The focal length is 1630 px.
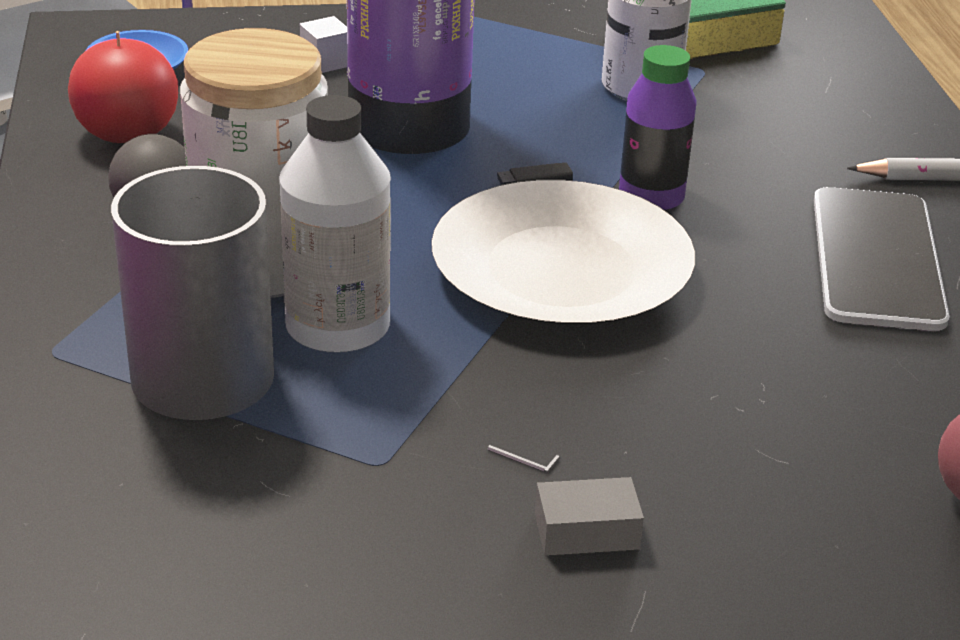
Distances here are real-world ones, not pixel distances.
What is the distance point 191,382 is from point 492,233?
0.252 metres

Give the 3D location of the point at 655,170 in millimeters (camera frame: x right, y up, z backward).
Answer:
(116, 99, -1081)

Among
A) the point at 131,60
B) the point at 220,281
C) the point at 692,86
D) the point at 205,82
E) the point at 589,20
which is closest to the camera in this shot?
the point at 220,281

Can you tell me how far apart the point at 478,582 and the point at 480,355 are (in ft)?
0.618

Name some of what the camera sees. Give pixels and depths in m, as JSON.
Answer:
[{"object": "plate", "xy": [563, 251], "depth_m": 1.043}, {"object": "plug", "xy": [536, 173], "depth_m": 1.114}]

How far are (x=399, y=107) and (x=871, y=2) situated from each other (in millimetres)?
486

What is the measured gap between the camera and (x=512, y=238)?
105.4cm

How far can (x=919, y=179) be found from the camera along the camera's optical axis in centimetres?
113.9

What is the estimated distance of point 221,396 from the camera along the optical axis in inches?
35.14

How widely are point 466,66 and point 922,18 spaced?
219.5 cm

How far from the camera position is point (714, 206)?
3.626 ft

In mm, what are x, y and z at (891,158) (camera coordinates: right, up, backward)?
(286, 112, -1137)

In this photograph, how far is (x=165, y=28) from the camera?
130.3cm

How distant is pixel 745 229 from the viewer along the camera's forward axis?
3.550ft

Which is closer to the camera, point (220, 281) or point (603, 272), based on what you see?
point (220, 281)

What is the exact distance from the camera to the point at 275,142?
0.930 meters

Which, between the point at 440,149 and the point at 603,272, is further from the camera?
the point at 440,149

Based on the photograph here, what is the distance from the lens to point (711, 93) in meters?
1.242
